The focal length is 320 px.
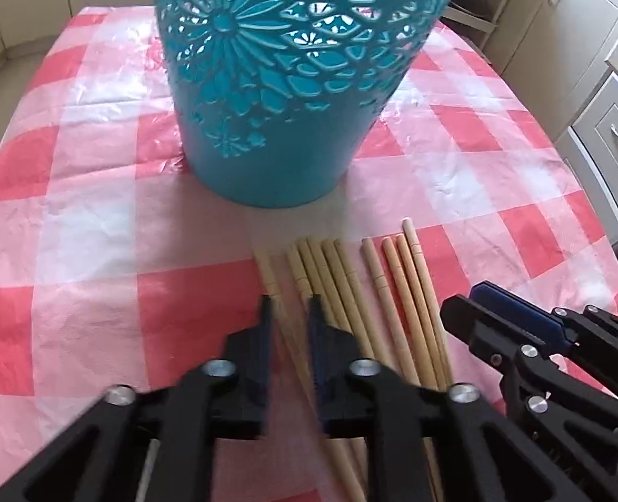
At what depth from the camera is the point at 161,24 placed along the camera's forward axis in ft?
0.29

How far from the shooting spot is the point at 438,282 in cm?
17.9

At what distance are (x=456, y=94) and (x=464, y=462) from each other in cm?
33.5

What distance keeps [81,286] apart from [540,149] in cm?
41.3

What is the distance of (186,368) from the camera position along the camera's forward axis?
0.13 meters

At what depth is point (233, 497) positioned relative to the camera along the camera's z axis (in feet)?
0.36

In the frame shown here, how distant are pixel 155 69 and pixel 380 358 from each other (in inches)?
10.02

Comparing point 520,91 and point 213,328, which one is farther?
point 520,91

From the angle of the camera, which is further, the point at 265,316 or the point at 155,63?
the point at 155,63

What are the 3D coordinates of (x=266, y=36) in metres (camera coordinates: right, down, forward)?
(-0.012, -0.063, 0.080)

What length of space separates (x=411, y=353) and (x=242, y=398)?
4.18 inches

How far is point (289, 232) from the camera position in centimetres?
17.1

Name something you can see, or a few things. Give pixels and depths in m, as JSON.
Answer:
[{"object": "teal basket", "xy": [288, 65], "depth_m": 0.090}]

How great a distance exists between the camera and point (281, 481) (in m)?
0.12

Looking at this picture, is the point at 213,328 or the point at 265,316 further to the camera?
the point at 213,328

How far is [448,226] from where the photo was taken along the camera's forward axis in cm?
20.2

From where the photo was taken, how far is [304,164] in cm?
14.2

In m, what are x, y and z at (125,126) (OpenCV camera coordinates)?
(-0.119, -0.079, 0.175)
